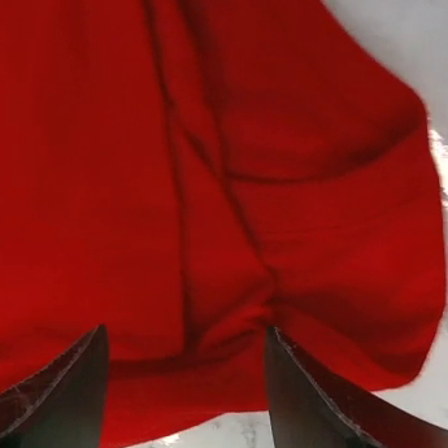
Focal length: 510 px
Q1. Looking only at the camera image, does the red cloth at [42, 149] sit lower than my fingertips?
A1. No.

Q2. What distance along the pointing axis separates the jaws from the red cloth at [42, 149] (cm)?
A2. Roughly 9.3 centimetres ahead of the tips.

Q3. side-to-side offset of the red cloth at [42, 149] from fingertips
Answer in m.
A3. I'd say 0.059 metres to the left.

